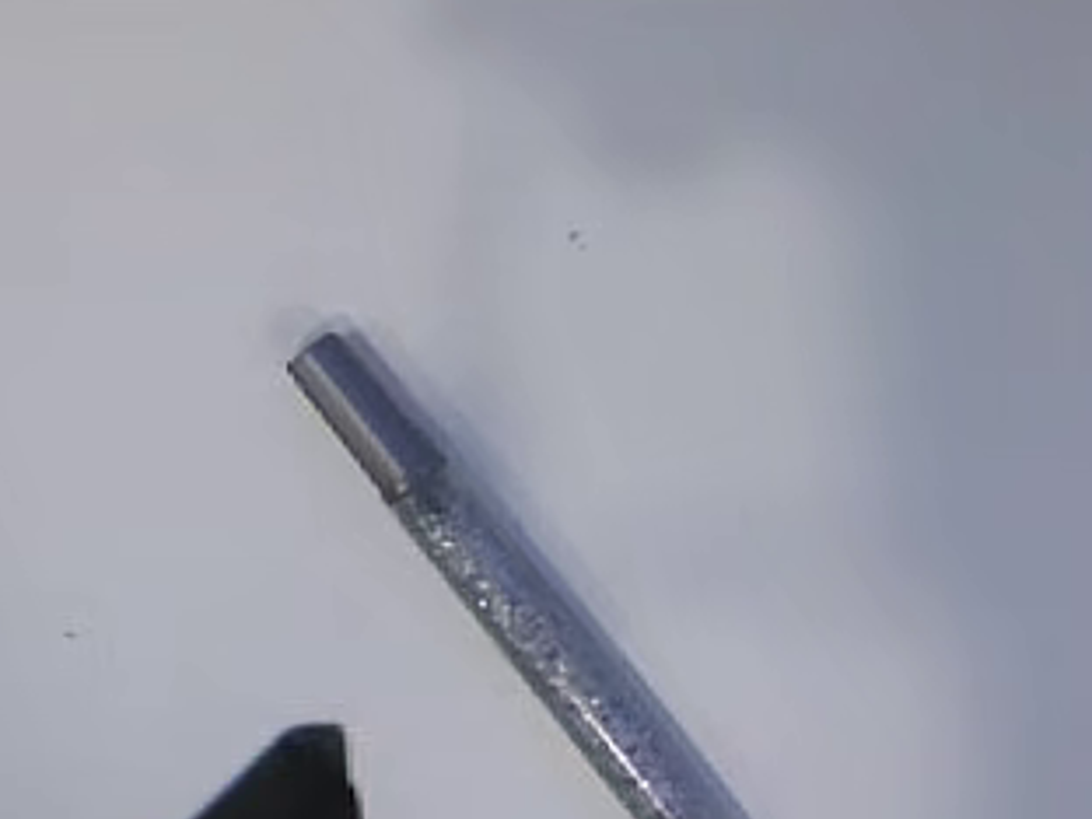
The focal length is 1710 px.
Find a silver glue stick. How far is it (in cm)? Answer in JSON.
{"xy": [530, 617], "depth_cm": 31.9}
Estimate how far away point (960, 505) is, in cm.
32.7
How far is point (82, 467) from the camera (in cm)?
32.8
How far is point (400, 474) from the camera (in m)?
0.315
